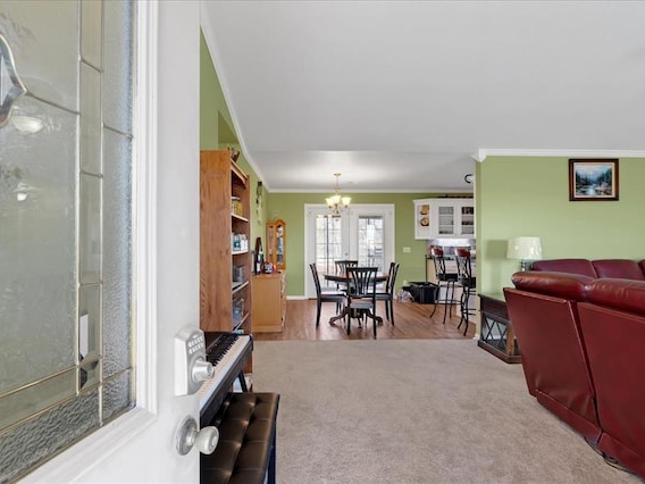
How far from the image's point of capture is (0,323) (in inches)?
13.7

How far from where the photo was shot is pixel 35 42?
0.38m

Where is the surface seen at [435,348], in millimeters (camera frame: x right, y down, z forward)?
(1292, 1219, 3923)

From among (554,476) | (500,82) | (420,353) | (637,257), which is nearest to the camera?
(554,476)

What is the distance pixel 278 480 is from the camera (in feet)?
5.59

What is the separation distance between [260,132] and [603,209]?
15.0 ft

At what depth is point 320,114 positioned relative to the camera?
11.3ft

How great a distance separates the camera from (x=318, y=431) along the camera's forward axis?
214 centimetres

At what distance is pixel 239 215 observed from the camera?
107 inches

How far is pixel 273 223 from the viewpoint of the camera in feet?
23.5

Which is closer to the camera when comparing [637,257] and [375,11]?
[375,11]

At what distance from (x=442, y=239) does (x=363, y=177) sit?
2497 millimetres

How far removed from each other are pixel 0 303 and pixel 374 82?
300cm

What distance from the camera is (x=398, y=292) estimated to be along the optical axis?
7.62m

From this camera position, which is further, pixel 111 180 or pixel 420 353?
pixel 420 353

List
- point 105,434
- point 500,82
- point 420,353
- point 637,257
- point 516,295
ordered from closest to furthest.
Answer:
point 105,434 → point 516,295 → point 500,82 → point 420,353 → point 637,257

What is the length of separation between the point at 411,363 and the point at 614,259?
302 cm

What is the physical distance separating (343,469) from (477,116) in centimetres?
346

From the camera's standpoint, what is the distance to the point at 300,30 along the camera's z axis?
2.21m

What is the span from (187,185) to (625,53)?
347 cm

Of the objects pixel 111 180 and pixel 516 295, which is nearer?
pixel 111 180

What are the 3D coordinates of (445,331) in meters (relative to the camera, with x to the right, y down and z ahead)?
(1.71, 1.24, 4.76)

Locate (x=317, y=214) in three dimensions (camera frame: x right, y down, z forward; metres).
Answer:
(-0.13, -0.64, 7.73)
